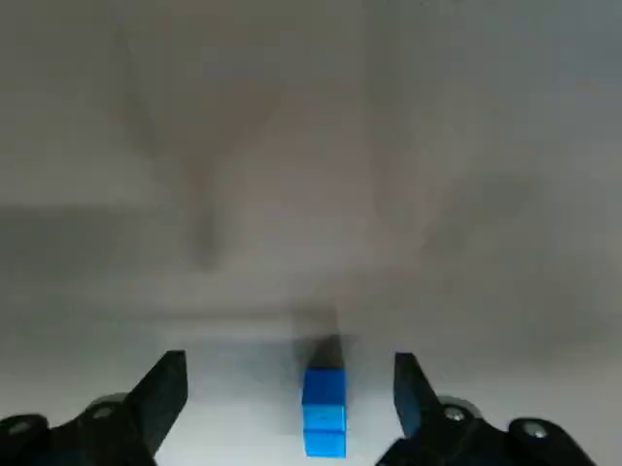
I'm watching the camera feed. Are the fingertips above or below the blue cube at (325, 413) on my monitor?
Above.
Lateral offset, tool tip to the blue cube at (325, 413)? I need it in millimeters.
Right 14 millimeters.
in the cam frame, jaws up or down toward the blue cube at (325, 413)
Down.
